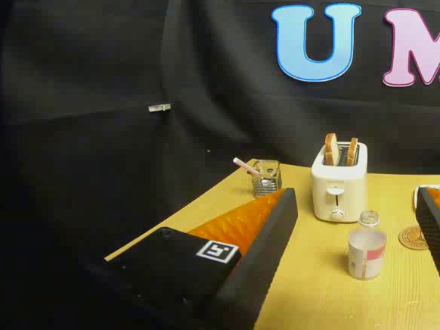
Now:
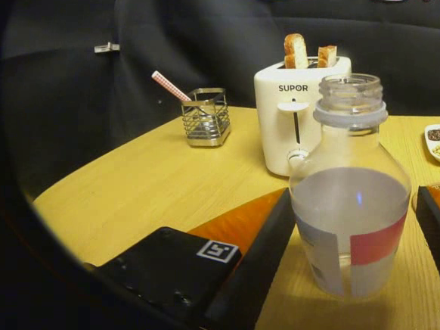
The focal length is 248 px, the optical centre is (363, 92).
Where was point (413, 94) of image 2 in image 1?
[411, 156]
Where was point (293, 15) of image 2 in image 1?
[322, 96]
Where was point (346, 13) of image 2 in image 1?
[363, 94]
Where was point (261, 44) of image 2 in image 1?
[297, 119]
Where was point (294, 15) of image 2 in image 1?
[322, 96]
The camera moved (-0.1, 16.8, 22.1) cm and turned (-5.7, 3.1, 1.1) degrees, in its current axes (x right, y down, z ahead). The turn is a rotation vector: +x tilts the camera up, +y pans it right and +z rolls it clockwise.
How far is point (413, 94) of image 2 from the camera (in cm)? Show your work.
Match in image 1: (411, 156)
Lens distortion: too large to triangulate
Depth ~ 67.9 cm
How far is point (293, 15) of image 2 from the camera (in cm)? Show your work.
Match in image 1: (322, 96)
Lens distortion: too large to triangulate
Depth ~ 61.1 cm
